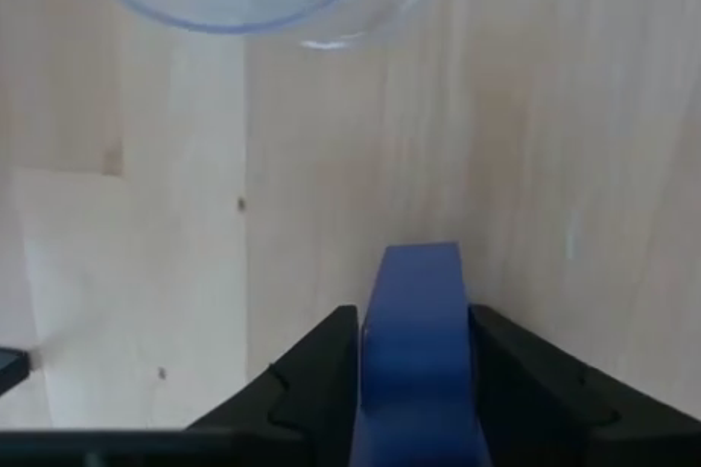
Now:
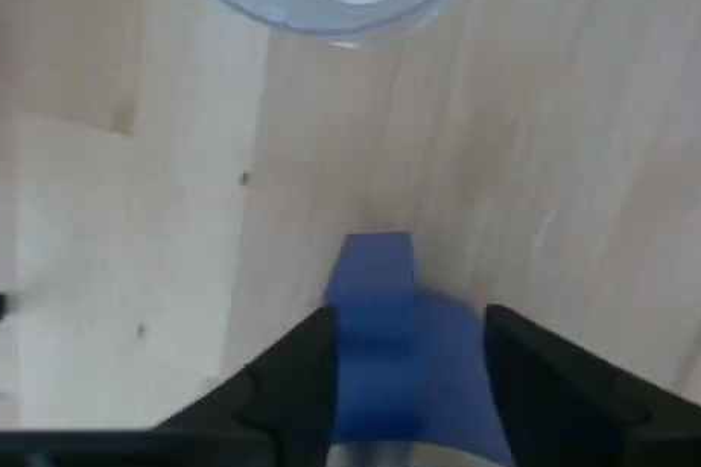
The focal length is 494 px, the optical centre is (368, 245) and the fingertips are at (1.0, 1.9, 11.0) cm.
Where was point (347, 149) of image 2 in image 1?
[344, 160]
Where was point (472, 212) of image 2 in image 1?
[491, 210]
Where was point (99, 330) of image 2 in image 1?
[121, 378]
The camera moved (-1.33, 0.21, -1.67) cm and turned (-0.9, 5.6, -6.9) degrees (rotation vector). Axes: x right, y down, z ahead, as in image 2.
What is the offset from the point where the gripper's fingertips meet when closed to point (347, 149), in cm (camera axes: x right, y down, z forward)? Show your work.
Match in image 1: (344, 160)
Lens distortion: small
Corrected for the turn = (344, 160) rotated by (0.9, -5.6, 6.9) degrees = (306, 146)
Parallax in x = 306 - 347 = -41 px
Pixels from centre = 306 - 368 = -62 px
Depth = (focal length * move right - pixels from centre * move ahead) / parallax = (494 * (-1.33) - (-62) * (-1.67)) / (-41) = (-657.02 - 103.54) / (-41) = -760.56 / (-41) = 18.6 cm
Right of the camera = (x - centre x) * depth / focal length = (347 - 368) * 18.6 / 494 = -0.8 cm
Down from the camera = (y - centre y) * depth / focal length = (149 - 245) * 18.6 / 494 = -3.6 cm
From the fingertips = (right, down, depth) - fingertips = (-0.8, -3.6, 18.6) - (1.0, 1.9, 11.0) = (-1.8, -5.5, 7.6) cm
Between the fingers? no
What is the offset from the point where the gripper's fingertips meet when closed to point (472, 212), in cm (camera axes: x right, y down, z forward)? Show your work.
Match in image 1: (491, 210)
Lens distortion: small
Corrected for the turn = (491, 210) rotated by (0.9, -5.6, 6.9) degrees = (445, 215)
Parallax in x = 445 - 472 = -27 px
Pixels from centre = 445 - 368 = 77 px
Depth = (focal length * move right - pixels from centre * move ahead) / parallax = (494 * (-1.33) - 77 * (-1.67)) / (-27) = (-657.02 - (-128.59)) / (-27) = -528.43 / (-27) = 19.6 cm
Right of the camera = (x - centre x) * depth / focal length = (472 - 368) * 19.6 / 494 = 4.1 cm
Down from the camera = (y - centre y) * depth / focal length = (212 - 245) * 19.6 / 494 = -1.3 cm
From the fingertips = (right, down, depth) - fingertips = (4.1, -1.3, 19.6) - (1.0, 1.9, 11.0) = (3.1, -3.2, 8.6) cm
Between the fingers? no
